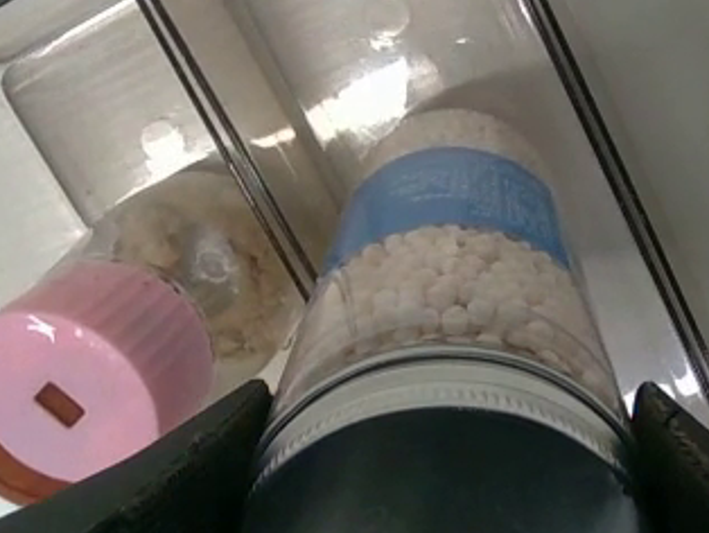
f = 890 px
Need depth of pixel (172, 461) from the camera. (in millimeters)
The camera is 110 millimeters from pixel (172, 461).
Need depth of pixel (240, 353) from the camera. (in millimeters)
The camera is 237 millimeters from pixel (240, 353).
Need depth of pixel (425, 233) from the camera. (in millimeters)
The camera is 153 millimeters from pixel (425, 233).
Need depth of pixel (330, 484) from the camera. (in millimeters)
The camera is 108 millimeters from pixel (330, 484).
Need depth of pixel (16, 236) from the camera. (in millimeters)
The camera is 300 millimeters from pixel (16, 236).
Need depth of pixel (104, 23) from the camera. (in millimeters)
The camera is 277 millimeters from pixel (104, 23).
